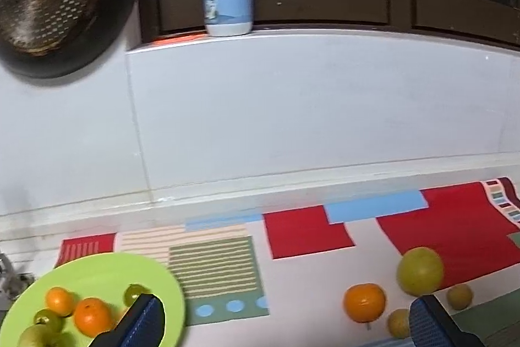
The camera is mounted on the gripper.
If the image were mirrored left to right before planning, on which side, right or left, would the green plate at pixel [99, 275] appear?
right
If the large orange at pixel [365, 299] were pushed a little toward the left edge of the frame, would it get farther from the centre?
no
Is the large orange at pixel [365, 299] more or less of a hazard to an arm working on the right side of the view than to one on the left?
more
